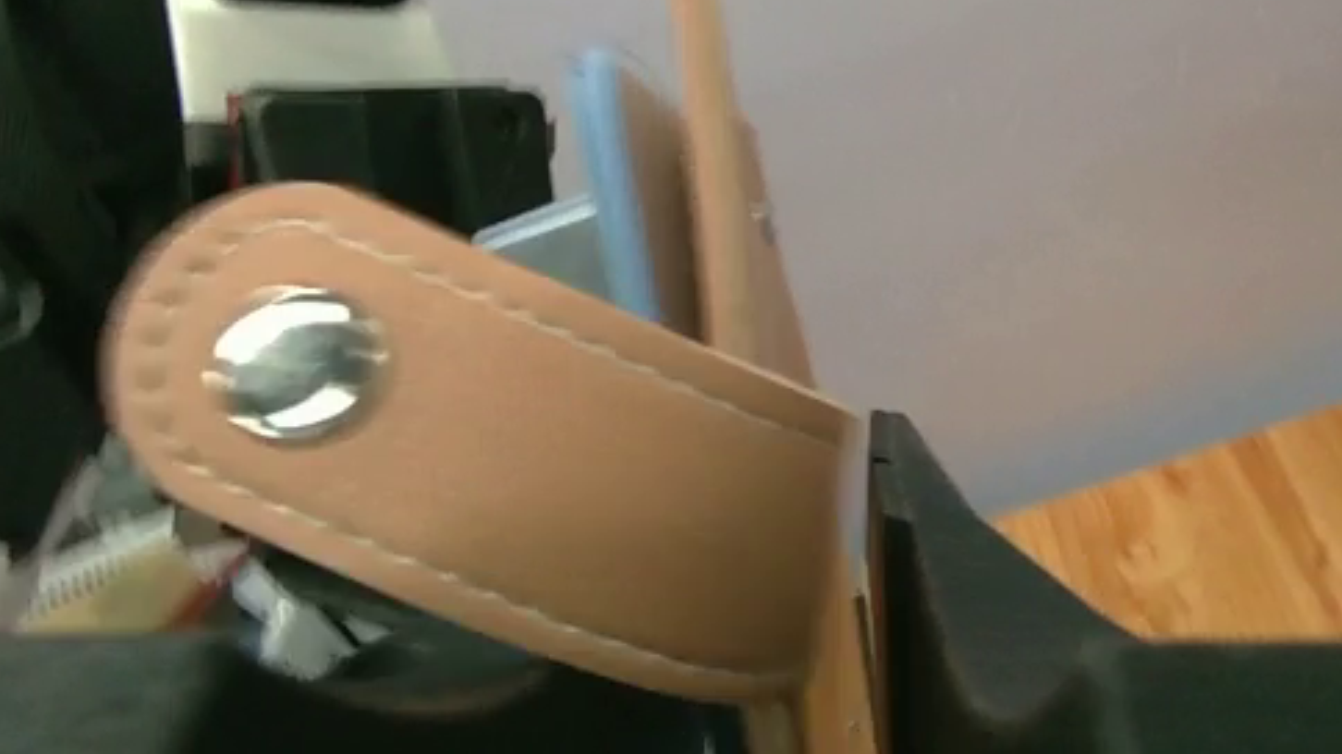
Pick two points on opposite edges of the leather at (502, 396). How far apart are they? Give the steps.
True size ≈ 2.3 cm
Opposite edges: (414, 602), (551, 283)
Size in pixels = √((551 - 414)² + (602 - 283)²) = 347 px
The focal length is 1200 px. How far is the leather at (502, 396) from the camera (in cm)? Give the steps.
Distance from the camera = focal length · true size / size in pixels = 1200 · 2.3 / 347 = 8.0 cm
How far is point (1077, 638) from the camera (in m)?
0.078
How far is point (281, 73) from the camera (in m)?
0.245
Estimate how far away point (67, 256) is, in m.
0.290
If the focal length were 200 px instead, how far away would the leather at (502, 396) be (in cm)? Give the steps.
Distance from the camera = focal length · true size / size in pixels = 200 · 2.3 / 347 = 1.3 cm
